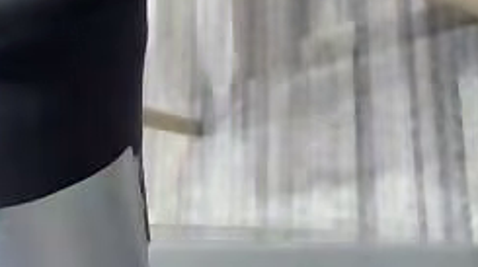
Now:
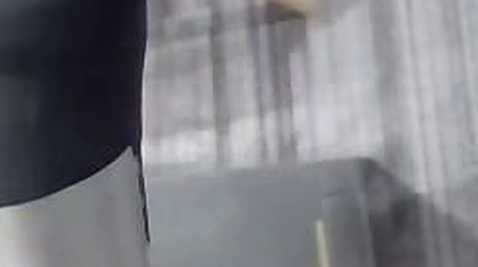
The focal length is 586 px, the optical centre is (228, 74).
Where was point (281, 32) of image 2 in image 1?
[448, 46]
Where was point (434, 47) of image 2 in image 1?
out of view
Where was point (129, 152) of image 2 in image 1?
on the gripper
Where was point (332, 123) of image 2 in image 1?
out of view
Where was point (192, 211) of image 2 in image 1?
out of view
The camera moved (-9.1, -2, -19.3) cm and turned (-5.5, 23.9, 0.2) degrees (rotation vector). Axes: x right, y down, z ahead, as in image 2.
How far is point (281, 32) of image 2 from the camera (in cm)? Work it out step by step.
In image 1: (448, 46)
Lens distortion: small
Corrected for the turn = (448, 46) rotated by (5.5, -23.9, -0.2) degrees = (194, -8)
Disparity in x = 194 - 281 = -87 px
Pixels from centre = 194 - 228 = -34 px
Depth = (focal length * move right - pixels from centre * move ahead) / disparity = (586 * (-9.1) - (-34) * (-19.3)) / (-87) = (-5332.6 - 656.2) / (-87) = -5988.8 / (-87) = 68.8 cm
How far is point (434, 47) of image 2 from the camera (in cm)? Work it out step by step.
In image 1: out of view, so can't triangulate
Estimated depth ≈ 59.4 cm
